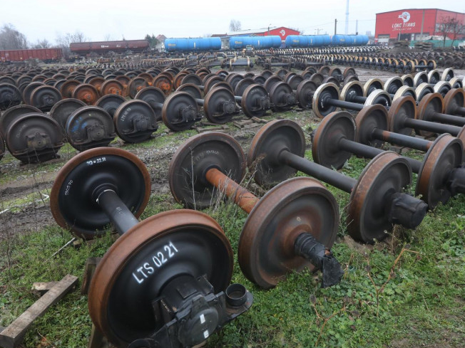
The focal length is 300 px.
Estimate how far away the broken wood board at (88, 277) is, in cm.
253.5
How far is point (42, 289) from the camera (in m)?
2.814
